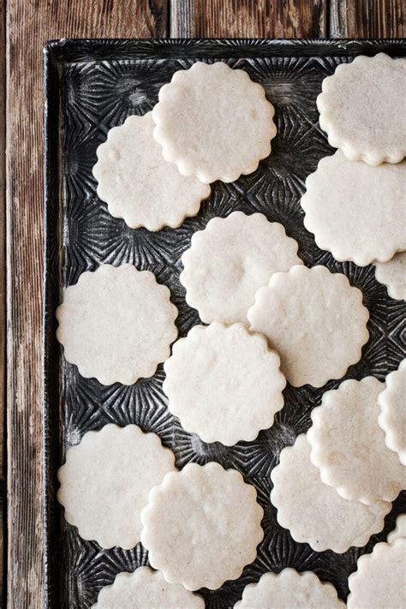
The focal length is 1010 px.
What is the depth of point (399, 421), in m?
0.559
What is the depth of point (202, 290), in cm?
57.0
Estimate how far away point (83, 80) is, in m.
0.585
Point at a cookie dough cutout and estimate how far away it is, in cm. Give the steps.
Location: (201, 525)
Endpoints: (177, 582), (227, 470)
Apparent size = sqrt((227 - 177)**2 + (582 - 470)**2) = 123 px
Real size ~ 6.8 cm
Depth = focal length * real size / apparent size = 1010 * 6.8 / 123 = 55.8 cm
